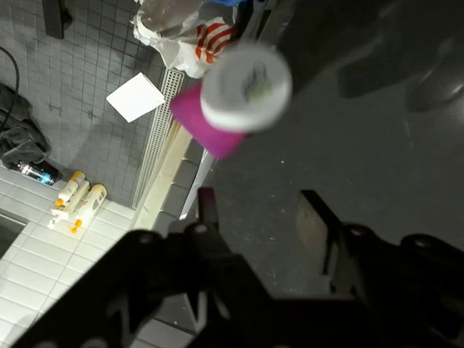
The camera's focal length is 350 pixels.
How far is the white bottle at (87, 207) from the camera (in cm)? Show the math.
Actual size ≈ 29.8 cm
Edges: (73, 232), (102, 185)
Size in pixels = √((102 - 73)² + (232 - 185)²) = 55 px
Depth = focal length × actual size / size in pixels = 350 × 29.8 / 55 = 189.6 cm
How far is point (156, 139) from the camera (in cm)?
161.0
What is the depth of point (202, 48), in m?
1.064
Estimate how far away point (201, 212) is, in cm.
14.1
